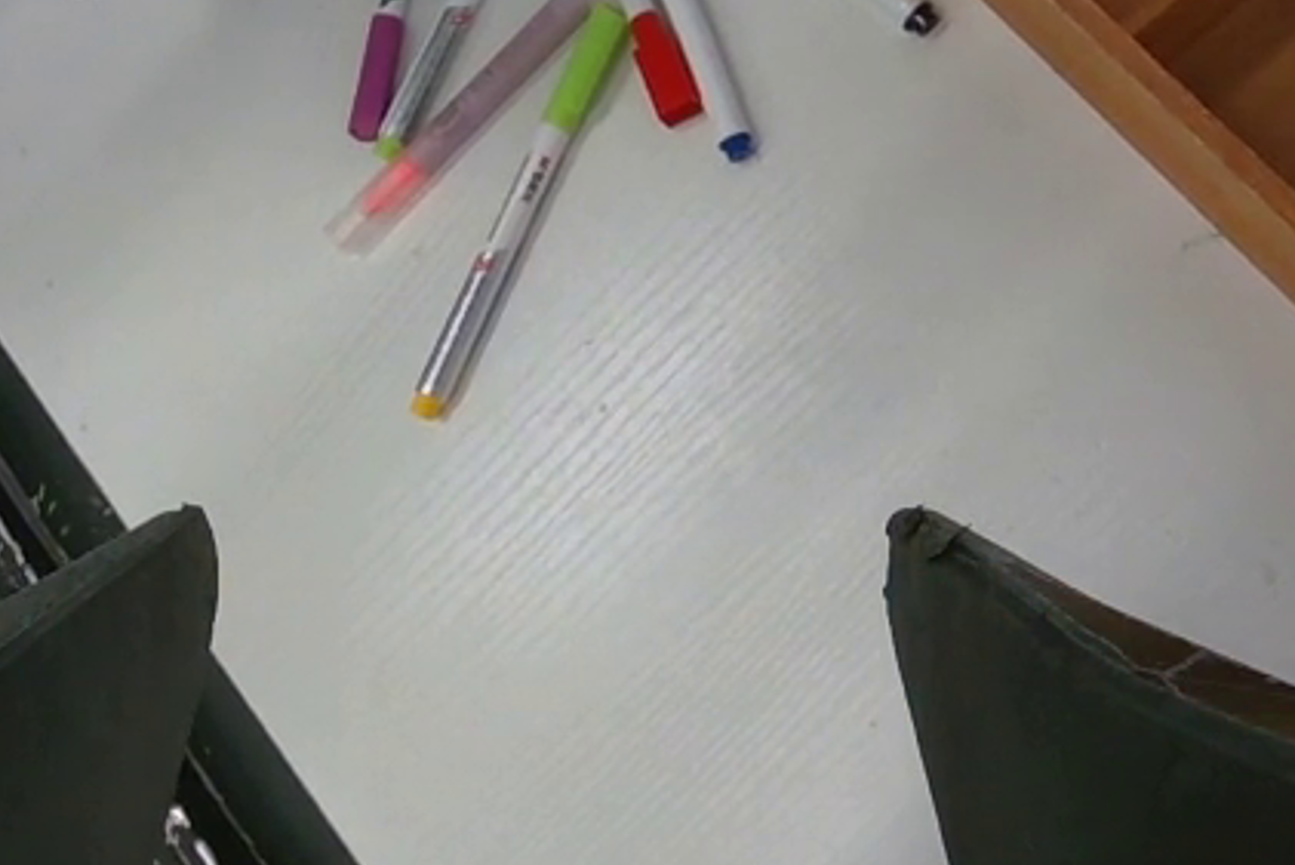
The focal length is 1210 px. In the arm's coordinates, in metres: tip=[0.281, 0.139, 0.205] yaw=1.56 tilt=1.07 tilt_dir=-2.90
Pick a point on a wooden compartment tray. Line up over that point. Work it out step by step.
Wooden compartment tray: pixel (1115, 53)
Going straight down, the gripper lands at: (845, 539)
Offset right in the image: about 0.073 m
Offset up in the image: about 0.107 m
Image right, in the arm's axes = (cos(yaw), sin(yaw)) = (cos(1.56), sin(1.56)) = (0.011, 1.000)
Image up, in the arm's axes = (-sin(yaw), cos(yaw)) = (-1.000, 0.011)
Move = offset right * image right + offset up * image up = 0.073 * (0.011, 1.000) + 0.107 * (-1.000, 0.011) = (-0.106, 0.074) m
New position = tip + move = (0.281, 0.139) + (-0.106, 0.074) = (0.175, 0.213) m
Distance to move = sqrt((-0.106)^2 + 0.074^2) = 0.129 m
Already lined up (within 0.02 m)? 0.129 >= 0.02, so no
